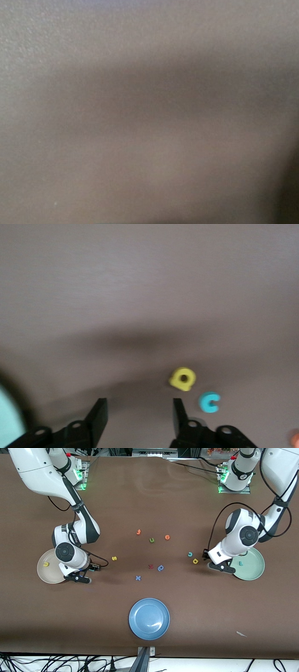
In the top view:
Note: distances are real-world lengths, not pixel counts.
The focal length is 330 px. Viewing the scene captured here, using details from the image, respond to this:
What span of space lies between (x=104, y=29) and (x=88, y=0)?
0.013 m

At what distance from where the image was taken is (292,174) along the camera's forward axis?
0.148 meters

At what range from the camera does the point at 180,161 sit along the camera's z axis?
0.146 meters

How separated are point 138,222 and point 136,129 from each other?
4.4 centimetres

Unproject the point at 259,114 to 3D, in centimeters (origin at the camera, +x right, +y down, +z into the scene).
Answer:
(4.8, 0.1, 14.4)

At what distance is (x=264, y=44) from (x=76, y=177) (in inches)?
3.91

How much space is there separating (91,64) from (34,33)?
2.6 cm

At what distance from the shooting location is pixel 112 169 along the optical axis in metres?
0.146

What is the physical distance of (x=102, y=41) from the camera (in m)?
0.138

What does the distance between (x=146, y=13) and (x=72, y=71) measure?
38mm

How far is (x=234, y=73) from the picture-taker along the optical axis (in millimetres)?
142

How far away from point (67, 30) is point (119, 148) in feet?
0.176

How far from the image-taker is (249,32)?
0.139 metres

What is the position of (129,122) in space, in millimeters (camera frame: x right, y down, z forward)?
(-8, 5, 143)

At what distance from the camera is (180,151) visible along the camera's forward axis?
0.478ft

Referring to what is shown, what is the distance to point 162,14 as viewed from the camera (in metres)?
0.137

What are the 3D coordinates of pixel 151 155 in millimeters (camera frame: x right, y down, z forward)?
(1, 19, 146)

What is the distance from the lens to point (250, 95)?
0.143 meters
